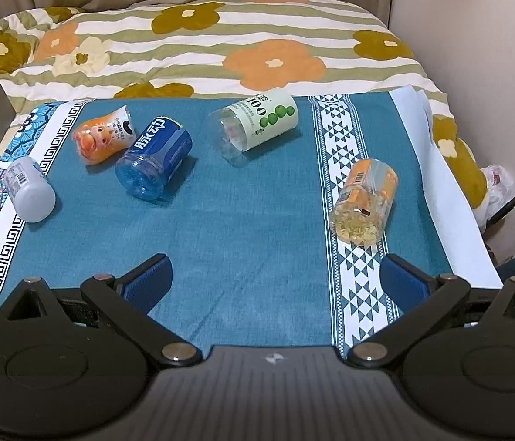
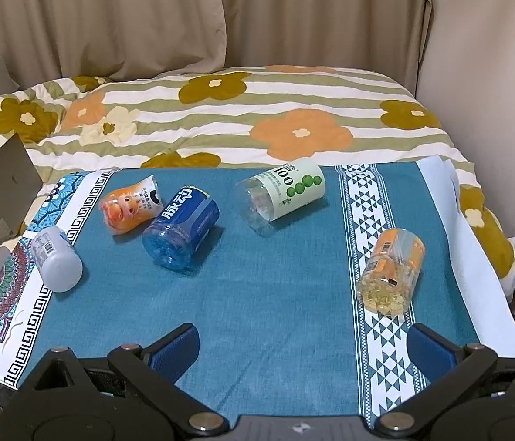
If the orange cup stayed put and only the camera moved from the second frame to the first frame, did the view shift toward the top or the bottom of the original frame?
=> the bottom
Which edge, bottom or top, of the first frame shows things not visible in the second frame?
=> bottom
